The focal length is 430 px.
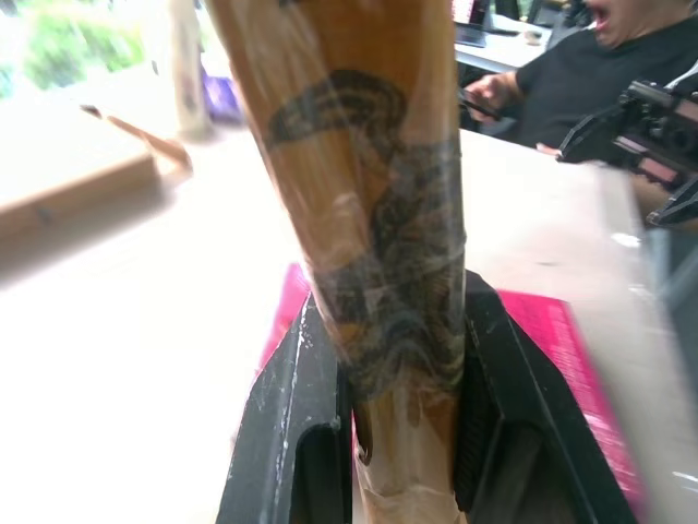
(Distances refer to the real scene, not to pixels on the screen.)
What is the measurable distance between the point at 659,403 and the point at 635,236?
9.51 inches

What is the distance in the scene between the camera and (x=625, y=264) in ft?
1.400

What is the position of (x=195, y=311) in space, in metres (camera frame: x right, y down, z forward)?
(-0.124, 0.039, 0.347)

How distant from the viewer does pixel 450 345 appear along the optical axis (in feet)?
0.206

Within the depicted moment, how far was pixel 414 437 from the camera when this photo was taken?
0.067 meters

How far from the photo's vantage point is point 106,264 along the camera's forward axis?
384 mm

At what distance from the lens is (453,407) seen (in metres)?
0.064

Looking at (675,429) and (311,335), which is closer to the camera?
(311,335)

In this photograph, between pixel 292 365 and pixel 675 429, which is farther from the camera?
pixel 675 429

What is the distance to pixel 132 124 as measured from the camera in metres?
0.520

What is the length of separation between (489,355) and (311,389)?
26mm

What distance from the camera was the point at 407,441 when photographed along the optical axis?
68 mm

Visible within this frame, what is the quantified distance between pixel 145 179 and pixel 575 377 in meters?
0.438

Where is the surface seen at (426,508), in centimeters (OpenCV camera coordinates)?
(1.4, 4.4, 7.6)

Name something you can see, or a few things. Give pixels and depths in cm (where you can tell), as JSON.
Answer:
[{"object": "person", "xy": [612, 66], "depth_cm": 88.2}, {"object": "book", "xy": [371, 219]}]

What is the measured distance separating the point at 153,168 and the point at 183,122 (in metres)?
0.121

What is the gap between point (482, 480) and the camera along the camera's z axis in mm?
62

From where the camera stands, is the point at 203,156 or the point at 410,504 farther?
the point at 203,156
